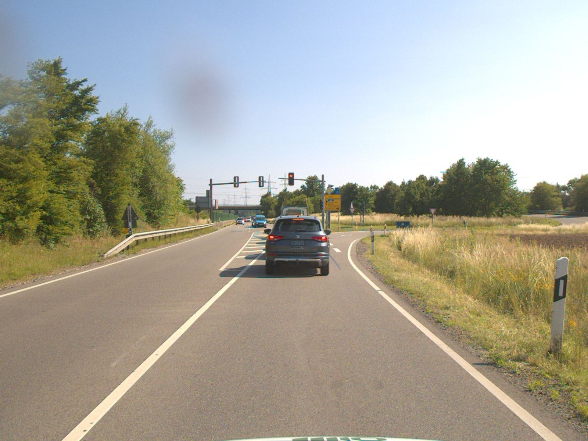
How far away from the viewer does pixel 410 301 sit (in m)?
11.6

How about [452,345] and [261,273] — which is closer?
[452,345]

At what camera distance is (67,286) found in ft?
43.5

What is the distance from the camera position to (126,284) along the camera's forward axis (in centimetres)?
1372

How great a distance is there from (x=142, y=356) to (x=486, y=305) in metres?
7.26

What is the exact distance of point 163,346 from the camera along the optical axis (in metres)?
7.06

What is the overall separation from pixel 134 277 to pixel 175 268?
277cm

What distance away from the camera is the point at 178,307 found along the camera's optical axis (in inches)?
402

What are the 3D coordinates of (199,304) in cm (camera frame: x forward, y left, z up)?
(1056, 167, -142)

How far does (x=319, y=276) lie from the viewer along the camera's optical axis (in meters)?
16.1

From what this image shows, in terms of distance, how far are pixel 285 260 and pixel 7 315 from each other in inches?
306

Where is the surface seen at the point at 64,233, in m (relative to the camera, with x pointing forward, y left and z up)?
(24.17, 9.27, -0.50)

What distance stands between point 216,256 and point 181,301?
12574 mm

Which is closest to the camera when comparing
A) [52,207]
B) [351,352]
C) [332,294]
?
[351,352]

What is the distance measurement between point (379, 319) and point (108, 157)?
2776 cm

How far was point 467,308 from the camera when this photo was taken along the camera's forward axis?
33.7 feet

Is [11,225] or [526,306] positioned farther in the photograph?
[11,225]

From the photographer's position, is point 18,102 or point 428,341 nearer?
point 428,341

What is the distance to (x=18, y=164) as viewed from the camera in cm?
2223

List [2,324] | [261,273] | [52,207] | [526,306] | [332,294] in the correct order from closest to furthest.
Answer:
[2,324] < [526,306] < [332,294] < [261,273] < [52,207]

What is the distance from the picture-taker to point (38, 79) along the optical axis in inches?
979

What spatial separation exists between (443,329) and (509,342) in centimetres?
129

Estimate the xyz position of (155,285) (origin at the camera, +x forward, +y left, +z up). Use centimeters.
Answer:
(1344, 311, -140)
